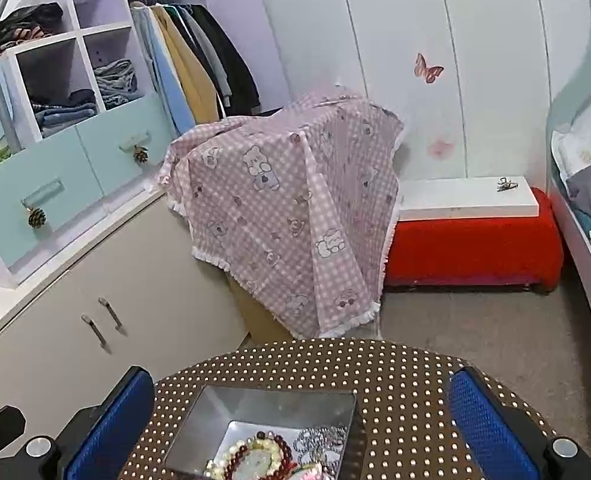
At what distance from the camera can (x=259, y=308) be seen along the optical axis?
50.82 inches

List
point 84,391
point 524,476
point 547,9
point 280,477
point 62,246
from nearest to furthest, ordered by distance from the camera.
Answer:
1. point 524,476
2. point 280,477
3. point 84,391
4. point 62,246
5. point 547,9

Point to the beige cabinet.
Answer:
[109,309]

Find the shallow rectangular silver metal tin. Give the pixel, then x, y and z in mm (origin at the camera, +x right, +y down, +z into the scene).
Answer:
(240, 404), at (-51, 152, 316)

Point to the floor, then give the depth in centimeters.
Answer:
(481, 316), 126.8 centimeters

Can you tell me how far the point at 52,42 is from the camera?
2.537 ft

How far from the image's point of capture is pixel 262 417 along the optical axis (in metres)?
0.318

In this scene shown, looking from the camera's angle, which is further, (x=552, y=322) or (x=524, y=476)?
(x=552, y=322)

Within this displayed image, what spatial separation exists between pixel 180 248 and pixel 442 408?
96.8 cm

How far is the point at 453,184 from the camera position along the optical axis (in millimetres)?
1446

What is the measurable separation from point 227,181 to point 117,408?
3.299 feet

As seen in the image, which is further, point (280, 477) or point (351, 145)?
point (351, 145)

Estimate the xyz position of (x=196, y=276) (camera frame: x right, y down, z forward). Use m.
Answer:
(-0.322, 0.117, 1.180)

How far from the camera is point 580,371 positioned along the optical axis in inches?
35.10

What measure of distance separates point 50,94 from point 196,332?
3.077 ft

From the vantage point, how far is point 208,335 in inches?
47.99

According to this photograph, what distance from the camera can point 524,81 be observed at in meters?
1.173

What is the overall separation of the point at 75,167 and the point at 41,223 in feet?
0.635

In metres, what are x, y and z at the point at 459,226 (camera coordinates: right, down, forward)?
(0.589, -0.057, 1.246)

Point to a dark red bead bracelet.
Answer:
[263, 461]
